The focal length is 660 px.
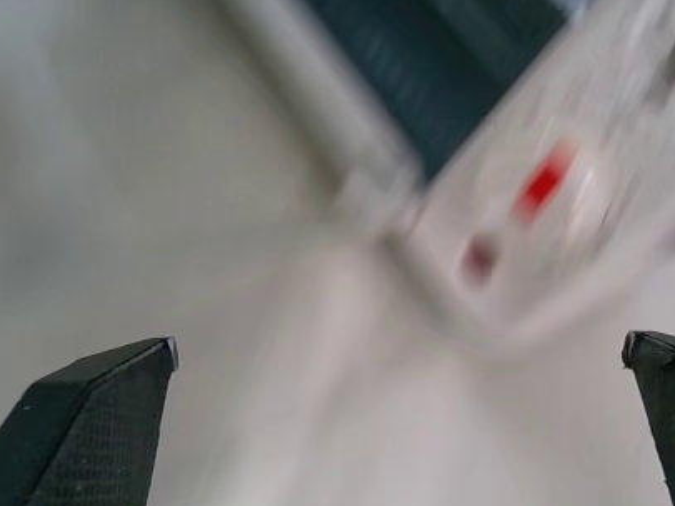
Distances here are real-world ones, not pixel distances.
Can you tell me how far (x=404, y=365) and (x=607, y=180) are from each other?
0.096 m

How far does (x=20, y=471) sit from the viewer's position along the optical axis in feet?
0.206

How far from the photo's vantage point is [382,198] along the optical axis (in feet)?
0.807

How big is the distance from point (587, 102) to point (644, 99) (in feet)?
0.056

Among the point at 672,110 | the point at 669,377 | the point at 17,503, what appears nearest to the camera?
the point at 17,503

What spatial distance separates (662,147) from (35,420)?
170 millimetres

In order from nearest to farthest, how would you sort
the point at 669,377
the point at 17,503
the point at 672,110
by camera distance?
the point at 17,503 < the point at 669,377 < the point at 672,110

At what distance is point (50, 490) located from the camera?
0.208 feet

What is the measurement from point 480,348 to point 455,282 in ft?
0.085

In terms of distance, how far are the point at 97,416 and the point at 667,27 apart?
17.1cm

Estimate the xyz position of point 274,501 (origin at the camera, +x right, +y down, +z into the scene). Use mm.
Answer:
(-17, 69, 179)

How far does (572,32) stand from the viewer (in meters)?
0.193

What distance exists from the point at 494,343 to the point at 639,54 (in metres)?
0.102

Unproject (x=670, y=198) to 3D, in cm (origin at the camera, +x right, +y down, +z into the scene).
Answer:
(9.3, -1.5, 17.8)

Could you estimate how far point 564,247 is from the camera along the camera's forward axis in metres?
0.197

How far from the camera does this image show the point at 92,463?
7.2 cm

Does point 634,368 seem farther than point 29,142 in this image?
No

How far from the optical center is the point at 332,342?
230 millimetres

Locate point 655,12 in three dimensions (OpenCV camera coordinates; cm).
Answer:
(8.6, -6.5, 17.6)

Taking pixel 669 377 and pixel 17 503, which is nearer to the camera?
pixel 17 503

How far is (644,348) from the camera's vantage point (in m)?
0.097

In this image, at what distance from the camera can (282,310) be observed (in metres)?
0.230
